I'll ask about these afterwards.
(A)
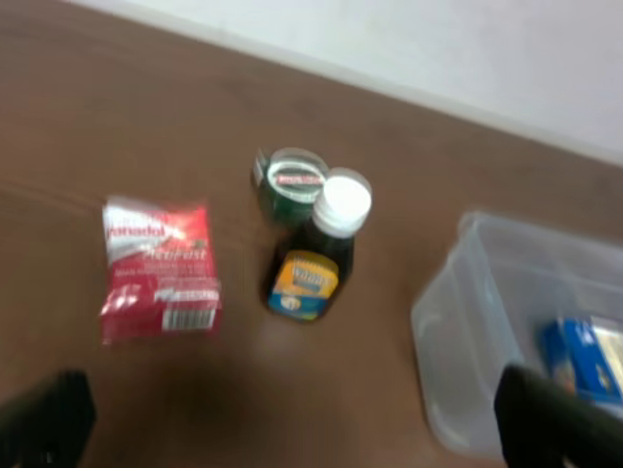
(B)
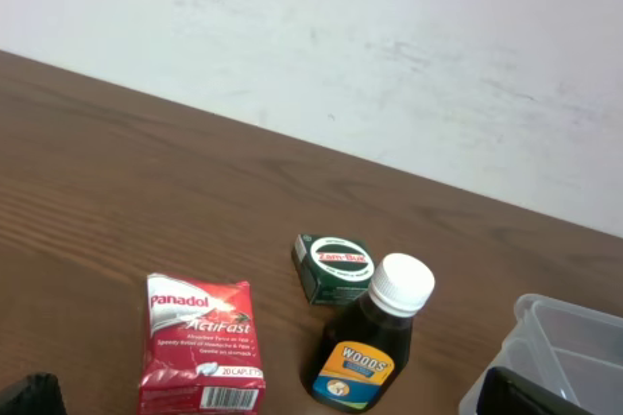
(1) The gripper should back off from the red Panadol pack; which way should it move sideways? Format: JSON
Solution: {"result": "right"}
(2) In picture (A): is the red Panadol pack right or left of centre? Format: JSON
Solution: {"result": "left"}
